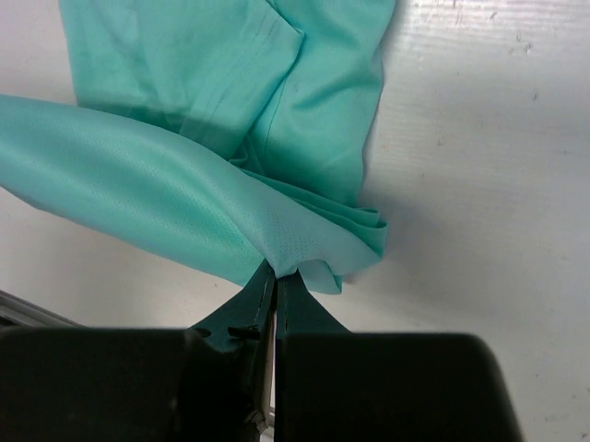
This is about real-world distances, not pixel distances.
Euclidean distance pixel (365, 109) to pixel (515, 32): 7.7 cm
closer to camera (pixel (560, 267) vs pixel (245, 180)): pixel (245, 180)
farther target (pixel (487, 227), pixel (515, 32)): pixel (487, 227)
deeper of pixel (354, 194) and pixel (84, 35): pixel (84, 35)
